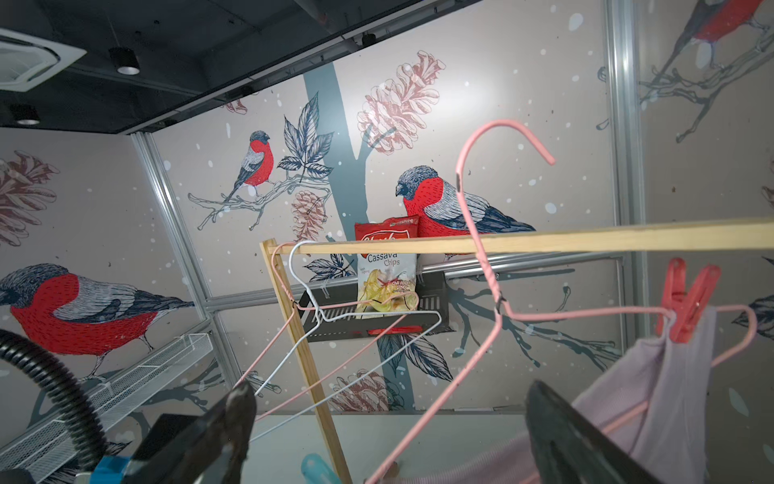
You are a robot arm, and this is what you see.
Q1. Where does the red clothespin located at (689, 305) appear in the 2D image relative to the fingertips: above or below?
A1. above

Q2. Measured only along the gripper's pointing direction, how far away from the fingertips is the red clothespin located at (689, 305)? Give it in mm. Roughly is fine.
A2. around 92 mm

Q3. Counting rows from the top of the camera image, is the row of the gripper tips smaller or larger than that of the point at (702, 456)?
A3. smaller

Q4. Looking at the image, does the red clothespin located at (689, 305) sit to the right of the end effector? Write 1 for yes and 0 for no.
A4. 1

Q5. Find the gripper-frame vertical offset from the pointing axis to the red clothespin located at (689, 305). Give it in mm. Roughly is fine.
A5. 37 mm down

